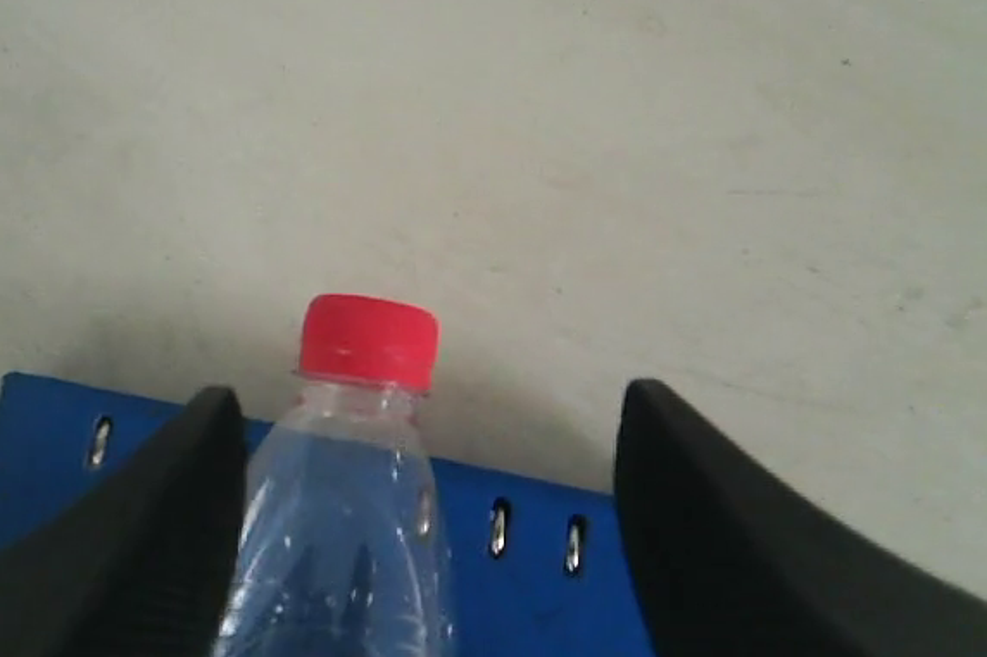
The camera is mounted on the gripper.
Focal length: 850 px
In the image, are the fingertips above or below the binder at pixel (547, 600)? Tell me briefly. The fingertips appear above the binder at pixel (547, 600) in the image.
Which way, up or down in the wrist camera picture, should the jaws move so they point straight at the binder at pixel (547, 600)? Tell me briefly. That's a move down.
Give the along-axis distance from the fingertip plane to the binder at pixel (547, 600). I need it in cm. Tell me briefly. Close to 6.6 centimeters.
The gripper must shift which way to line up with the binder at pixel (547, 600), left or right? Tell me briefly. For the binder at pixel (547, 600), it's right.
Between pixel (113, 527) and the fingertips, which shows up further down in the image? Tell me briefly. In the image, pixel (113, 527) appears further down.
